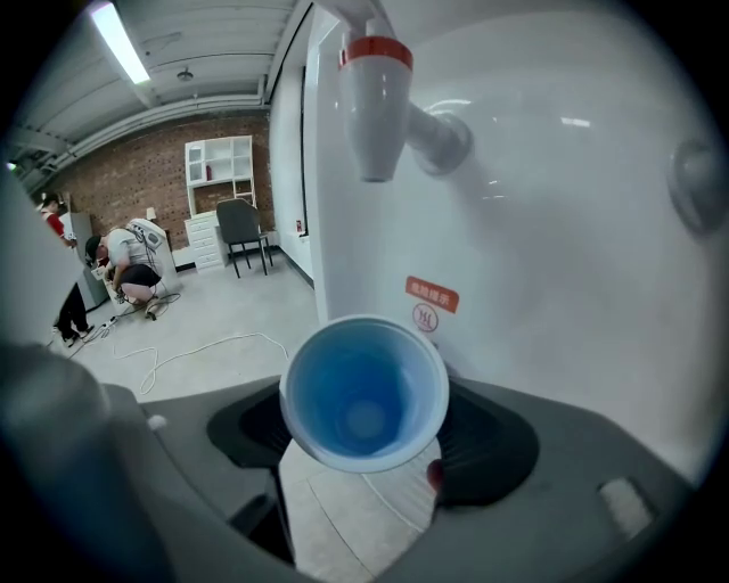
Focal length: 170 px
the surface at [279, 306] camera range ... 1165 mm
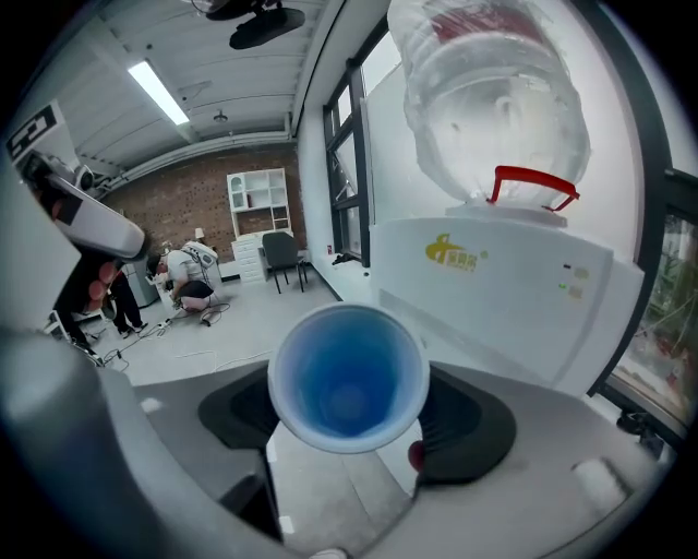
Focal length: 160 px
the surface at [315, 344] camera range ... 90 mm
